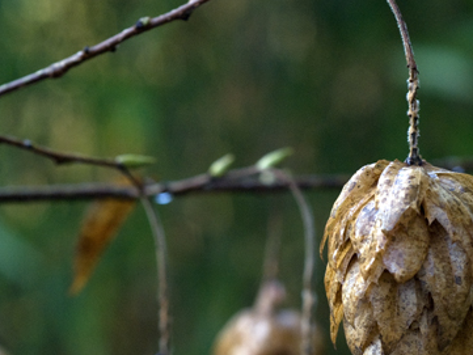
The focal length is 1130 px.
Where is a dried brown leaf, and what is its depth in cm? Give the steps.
Location: (97, 237)
Endpoints: (70, 292), (115, 201)
Span in the image = √((115 - 70)² + (292 - 201)²) = 102 px
Actual span ≈ 1.8 cm
Distance from the camera = focal length × actual span / span in the image = 1130 × 1.8 / 102 = 19.9 cm
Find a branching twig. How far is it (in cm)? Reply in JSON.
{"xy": [36, 147], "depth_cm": 16.2}
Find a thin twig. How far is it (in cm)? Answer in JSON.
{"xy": [308, 270], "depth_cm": 17.8}
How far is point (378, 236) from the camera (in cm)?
13.5
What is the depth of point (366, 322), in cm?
13.6
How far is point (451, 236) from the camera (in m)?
0.135
